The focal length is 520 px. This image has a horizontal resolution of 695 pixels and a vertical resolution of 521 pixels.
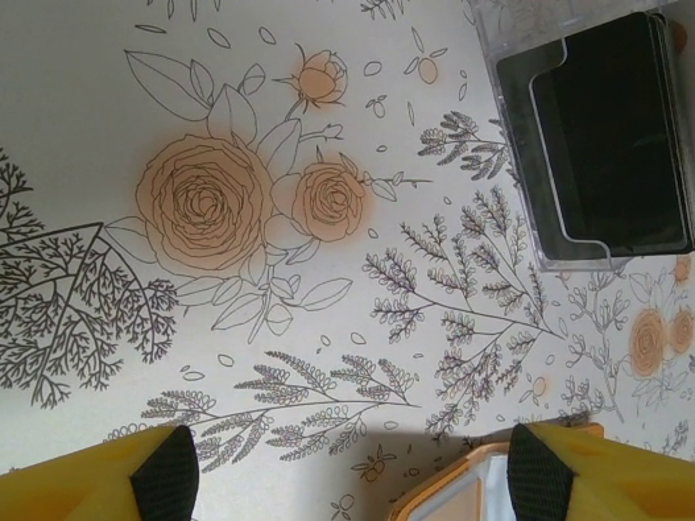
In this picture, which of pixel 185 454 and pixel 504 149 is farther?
pixel 504 149

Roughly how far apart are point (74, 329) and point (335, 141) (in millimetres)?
96

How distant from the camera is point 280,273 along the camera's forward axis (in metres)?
0.162

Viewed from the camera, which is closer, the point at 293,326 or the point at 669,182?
the point at 293,326

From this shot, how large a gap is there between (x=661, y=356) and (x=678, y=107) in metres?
0.174

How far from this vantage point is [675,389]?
312 millimetres

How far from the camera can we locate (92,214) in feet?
0.431

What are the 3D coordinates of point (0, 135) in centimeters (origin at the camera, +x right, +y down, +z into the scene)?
(-8.2, -3.0, 12.0)

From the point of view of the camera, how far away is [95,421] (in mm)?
134

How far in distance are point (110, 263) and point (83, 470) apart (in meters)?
0.073

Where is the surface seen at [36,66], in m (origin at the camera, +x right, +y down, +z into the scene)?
(-0.076, -0.047, 0.123)

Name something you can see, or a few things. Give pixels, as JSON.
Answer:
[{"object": "clear box", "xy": [602, 128]}]

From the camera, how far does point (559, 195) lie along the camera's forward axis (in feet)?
0.697

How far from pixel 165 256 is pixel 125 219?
0.57 inches

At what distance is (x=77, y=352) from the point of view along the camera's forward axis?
131mm

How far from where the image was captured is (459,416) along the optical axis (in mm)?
209

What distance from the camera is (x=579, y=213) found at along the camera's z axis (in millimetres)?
211

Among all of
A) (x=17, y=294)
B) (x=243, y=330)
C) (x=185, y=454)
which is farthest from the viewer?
(x=243, y=330)
